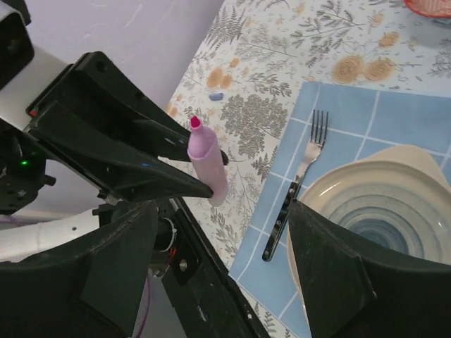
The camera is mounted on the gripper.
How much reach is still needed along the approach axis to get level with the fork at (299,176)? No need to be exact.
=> Around 0.15 m to go.
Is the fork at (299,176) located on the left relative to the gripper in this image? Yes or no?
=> No.
